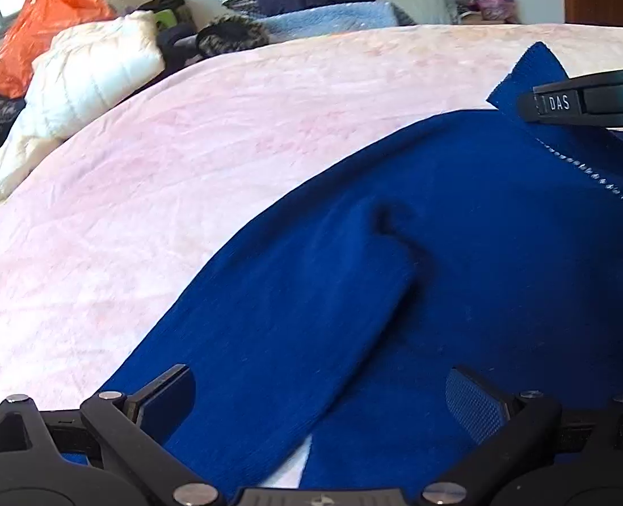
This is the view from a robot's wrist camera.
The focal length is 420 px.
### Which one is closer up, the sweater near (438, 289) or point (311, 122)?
The sweater near (438, 289)

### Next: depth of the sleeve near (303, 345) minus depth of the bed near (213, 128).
-9.8 inches

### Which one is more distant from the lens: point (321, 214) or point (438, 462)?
Point (321, 214)

